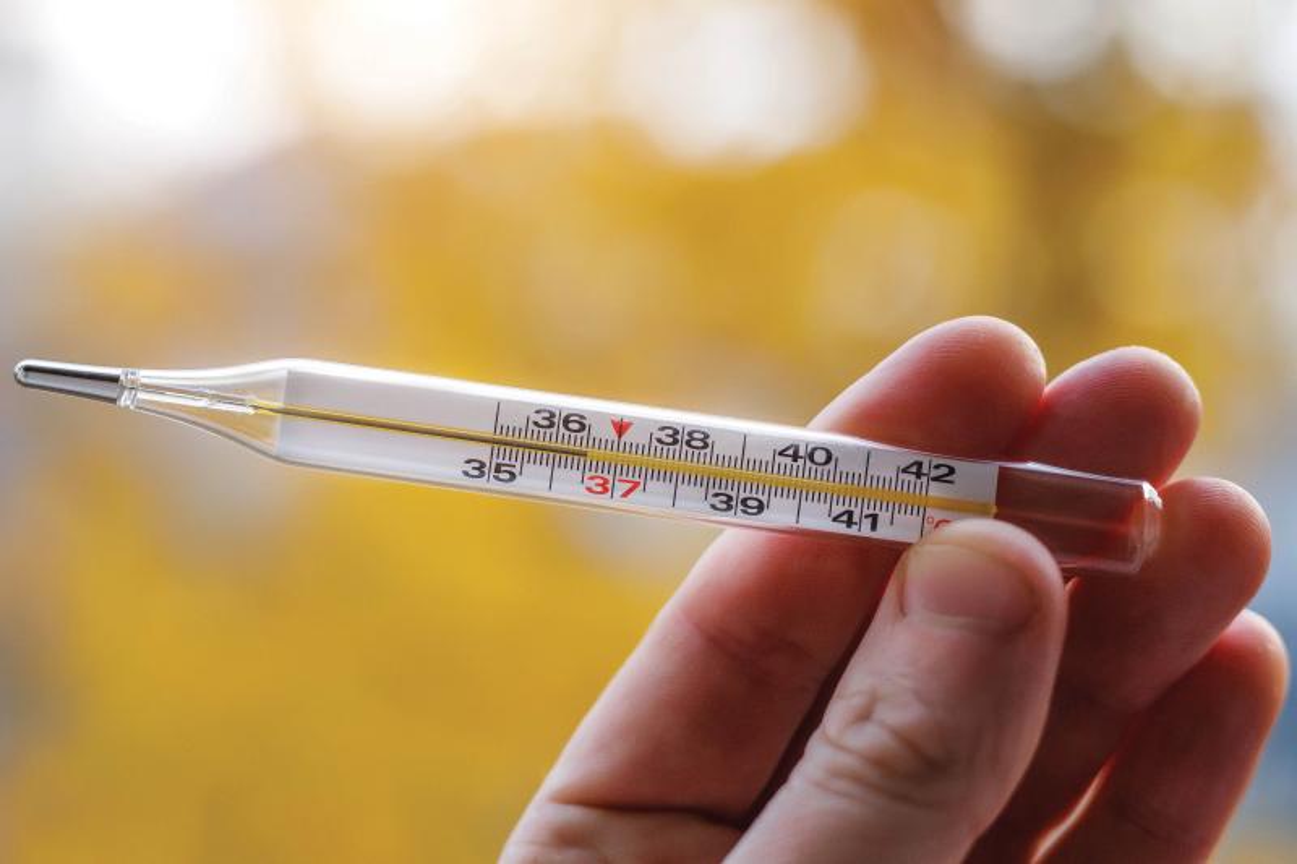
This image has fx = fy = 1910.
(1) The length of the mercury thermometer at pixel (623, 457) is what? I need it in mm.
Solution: I'd say 123 millimetres.
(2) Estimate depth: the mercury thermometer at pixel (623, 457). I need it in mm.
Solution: About 206 millimetres.
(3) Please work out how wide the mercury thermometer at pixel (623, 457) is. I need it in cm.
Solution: 1.1 centimetres or so.
